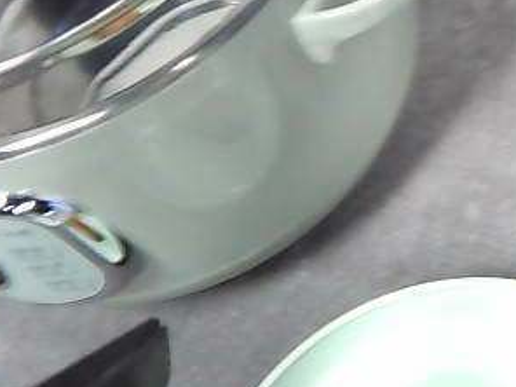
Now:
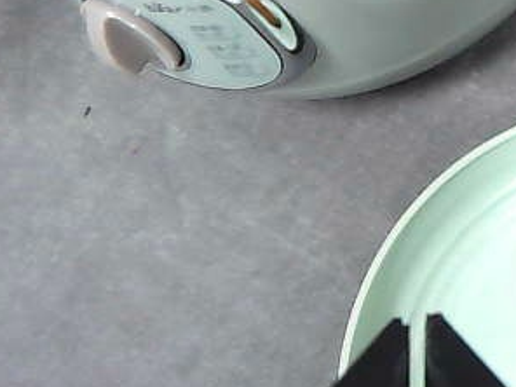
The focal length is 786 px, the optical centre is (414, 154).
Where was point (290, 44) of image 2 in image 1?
[113, 257]
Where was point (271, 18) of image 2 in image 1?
[92, 235]
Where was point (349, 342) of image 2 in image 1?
out of view
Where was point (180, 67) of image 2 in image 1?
out of view
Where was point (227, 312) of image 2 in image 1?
out of view
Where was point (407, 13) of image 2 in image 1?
[231, 217]
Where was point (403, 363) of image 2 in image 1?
on the gripper
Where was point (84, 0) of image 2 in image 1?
out of view
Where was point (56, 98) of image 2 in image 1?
out of view
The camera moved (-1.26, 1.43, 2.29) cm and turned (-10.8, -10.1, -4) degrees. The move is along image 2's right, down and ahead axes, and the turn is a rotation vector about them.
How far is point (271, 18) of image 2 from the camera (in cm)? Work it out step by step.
Same point in image 1: (92, 235)
Lens distortion: small
Without the rotation = (92, 235) rotated by (10.8, 10.1, 4) degrees = (245, 69)
Shift in y = 69 - 18 = 51 px
Pixels from centre = 69 - 154 = -85 px
Depth = (focal length * move down - pixels from centre * move ahead) / shift = (786 * 1.43 - (-85) * 2.29) / 51 = (1123.98 - (-194.65)) / 51 = 1318.63 / 51 = 25.9 cm
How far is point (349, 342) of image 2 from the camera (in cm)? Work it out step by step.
Same point in image 1: out of view, so can't triangulate
Depth ~ 27.9 cm
